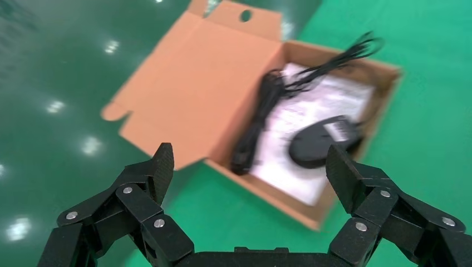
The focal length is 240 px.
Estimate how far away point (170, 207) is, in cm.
40.7
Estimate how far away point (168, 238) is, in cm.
8.0
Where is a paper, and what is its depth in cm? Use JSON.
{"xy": [339, 95], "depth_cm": 37.4}
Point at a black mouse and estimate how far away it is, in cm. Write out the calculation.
Pixel: (333, 130)
Endpoints: (291, 159), (354, 123)
Size in pixels = √((354 − 291)² + (159 − 123)²) = 73 px
Actual size ≈ 9.9 cm
Distance from the camera = focal length × actual size / size in pixels = 240 × 9.9 / 73 = 32.5 cm
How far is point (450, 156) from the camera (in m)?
0.292
